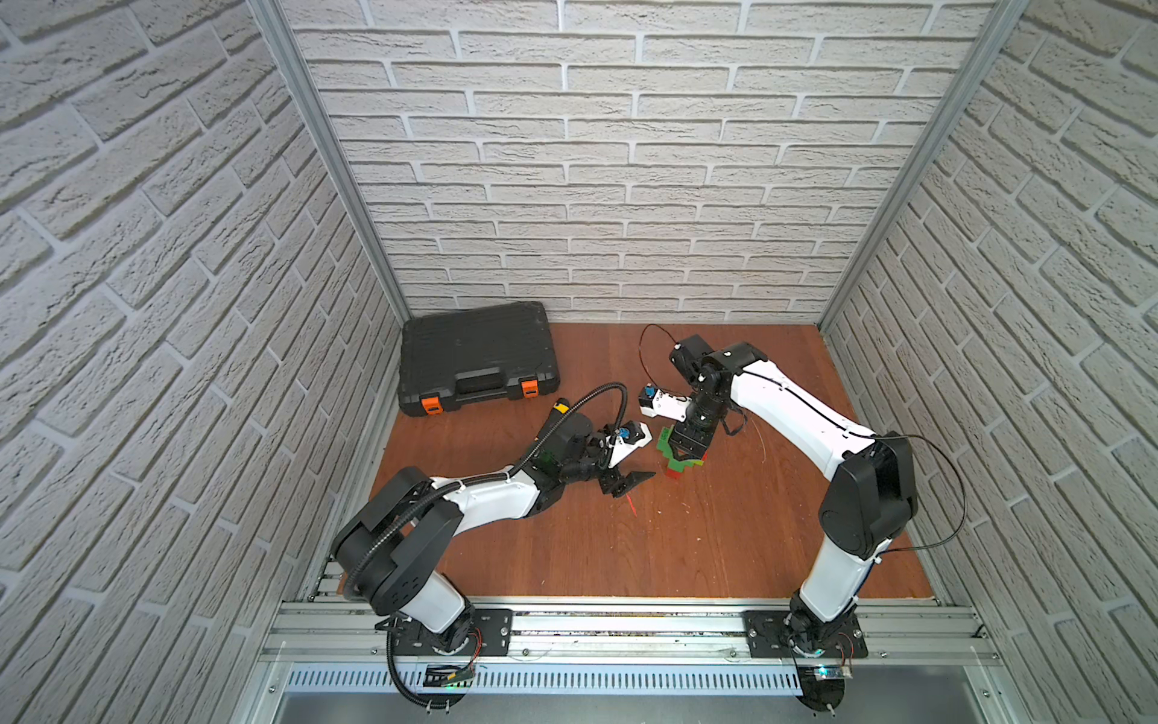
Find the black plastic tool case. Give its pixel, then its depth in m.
(454, 361), 1.046 m
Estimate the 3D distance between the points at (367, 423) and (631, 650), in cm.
78.3
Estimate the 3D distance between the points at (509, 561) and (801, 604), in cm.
50.9
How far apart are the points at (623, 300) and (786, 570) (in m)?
0.746
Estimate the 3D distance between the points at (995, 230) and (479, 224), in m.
1.004
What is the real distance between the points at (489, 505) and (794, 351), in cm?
95.5
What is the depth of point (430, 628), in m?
0.612
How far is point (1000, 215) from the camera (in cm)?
72.7
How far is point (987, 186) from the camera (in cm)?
75.3
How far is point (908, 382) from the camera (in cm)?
93.7
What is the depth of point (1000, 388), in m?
0.724
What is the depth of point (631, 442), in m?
0.724
